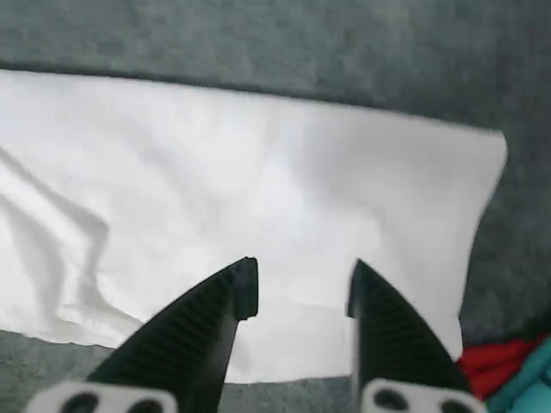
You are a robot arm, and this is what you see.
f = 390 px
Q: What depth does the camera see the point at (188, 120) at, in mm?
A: 175mm
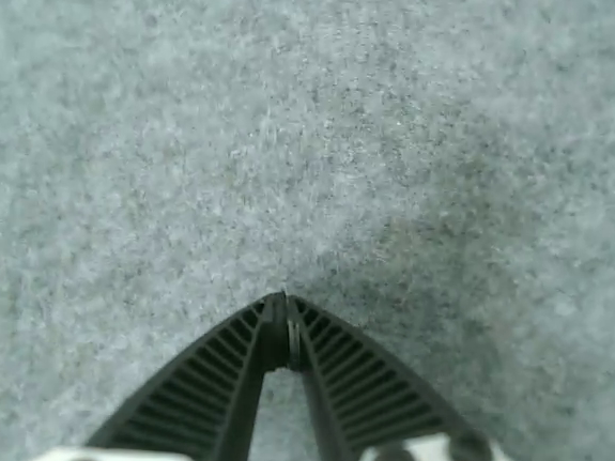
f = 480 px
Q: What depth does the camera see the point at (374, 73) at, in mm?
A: 200mm
